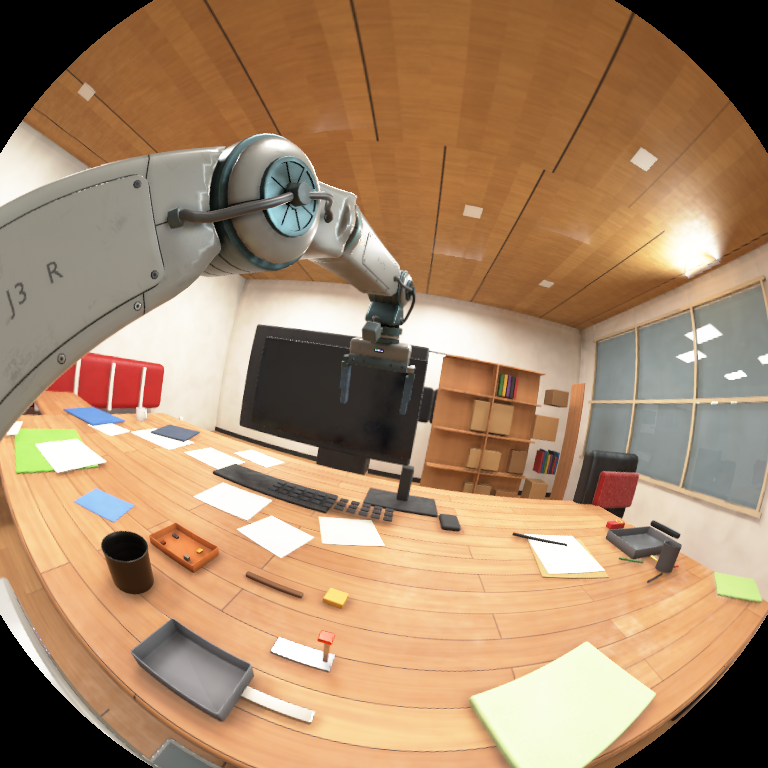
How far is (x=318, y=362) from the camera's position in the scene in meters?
1.299

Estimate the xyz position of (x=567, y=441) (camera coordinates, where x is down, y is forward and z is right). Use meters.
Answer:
(0.770, 2.981, 2.457)

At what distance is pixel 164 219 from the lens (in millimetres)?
78

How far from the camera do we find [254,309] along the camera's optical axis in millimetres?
4490

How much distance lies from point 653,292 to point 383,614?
12.836 ft

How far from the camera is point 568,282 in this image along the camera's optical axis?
2.610 meters

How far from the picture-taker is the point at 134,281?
0.244 ft

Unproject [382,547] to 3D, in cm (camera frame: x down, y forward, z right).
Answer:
(56.9, 82.2, -0.5)

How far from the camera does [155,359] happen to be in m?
2.824

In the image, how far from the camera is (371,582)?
0.614 m

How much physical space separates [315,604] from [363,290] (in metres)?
0.691

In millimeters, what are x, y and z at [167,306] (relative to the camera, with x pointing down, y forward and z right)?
(-1099, 2853, -3070)

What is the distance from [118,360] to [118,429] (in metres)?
1.812

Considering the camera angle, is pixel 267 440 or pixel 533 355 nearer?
pixel 533 355

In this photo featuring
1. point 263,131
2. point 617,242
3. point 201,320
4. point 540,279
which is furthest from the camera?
point 201,320

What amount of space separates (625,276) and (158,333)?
5906 mm

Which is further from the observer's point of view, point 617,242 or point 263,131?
point 617,242

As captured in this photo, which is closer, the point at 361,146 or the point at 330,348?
the point at 330,348

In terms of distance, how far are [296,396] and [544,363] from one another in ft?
13.414

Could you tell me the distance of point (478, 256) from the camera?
271.2 centimetres

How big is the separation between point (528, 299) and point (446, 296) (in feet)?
4.314

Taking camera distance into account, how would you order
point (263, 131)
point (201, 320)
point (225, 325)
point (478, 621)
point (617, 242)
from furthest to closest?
point (225, 325) → point (201, 320) → point (617, 242) → point (263, 131) → point (478, 621)

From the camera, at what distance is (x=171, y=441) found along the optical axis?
1267 mm
